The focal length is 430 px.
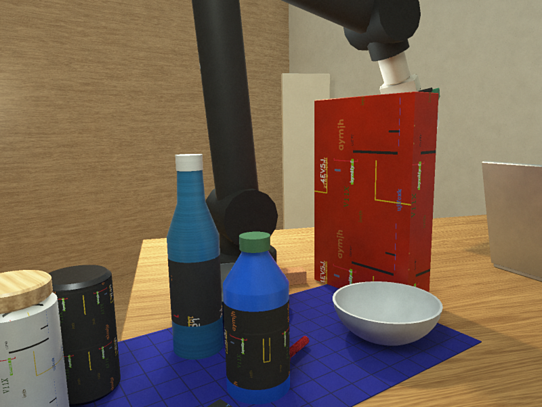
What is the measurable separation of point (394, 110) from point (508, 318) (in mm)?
321

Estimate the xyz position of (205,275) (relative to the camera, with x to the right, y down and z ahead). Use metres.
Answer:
(-0.073, 0.080, 0.479)

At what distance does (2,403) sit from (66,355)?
0.078 metres

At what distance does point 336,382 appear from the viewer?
441 millimetres

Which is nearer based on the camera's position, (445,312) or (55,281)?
(55,281)

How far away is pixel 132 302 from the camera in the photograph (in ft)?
2.170

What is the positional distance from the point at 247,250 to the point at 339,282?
1.087 feet

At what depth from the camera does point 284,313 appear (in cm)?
40.9

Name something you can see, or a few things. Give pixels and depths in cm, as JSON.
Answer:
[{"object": "bowl", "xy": [387, 309], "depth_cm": 58.3}, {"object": "can", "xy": [87, 332], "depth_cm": 40.1}, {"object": "bottle", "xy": [257, 324], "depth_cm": 39.5}]

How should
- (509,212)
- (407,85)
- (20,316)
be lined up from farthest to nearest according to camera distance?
(407,85), (509,212), (20,316)

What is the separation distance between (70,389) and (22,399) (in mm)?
83

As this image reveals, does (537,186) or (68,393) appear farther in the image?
(537,186)

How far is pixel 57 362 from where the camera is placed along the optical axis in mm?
350

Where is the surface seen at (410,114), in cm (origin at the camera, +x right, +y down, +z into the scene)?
(18.1, -11.5, 55.7)

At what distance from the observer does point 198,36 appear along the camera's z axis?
71.3 cm

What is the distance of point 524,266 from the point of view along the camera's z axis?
73.2 centimetres

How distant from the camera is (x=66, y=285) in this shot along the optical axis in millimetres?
391

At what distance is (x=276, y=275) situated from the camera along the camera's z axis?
0.406m
